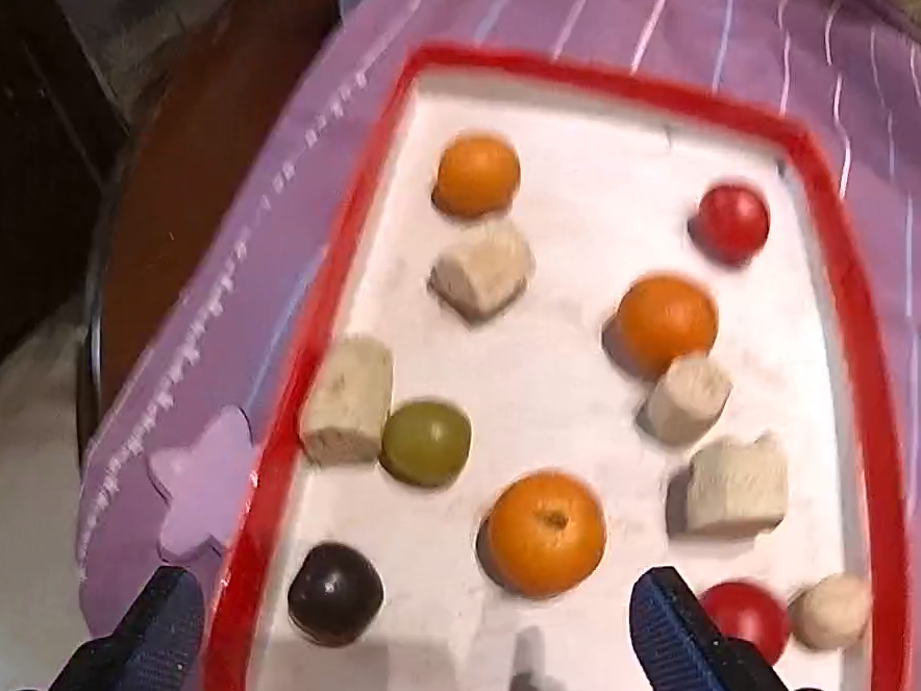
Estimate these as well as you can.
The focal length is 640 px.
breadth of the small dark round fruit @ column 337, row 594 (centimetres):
2.6
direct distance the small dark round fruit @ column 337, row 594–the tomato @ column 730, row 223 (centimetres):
20.3
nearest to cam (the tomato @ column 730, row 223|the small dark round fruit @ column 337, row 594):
small dark round fruit
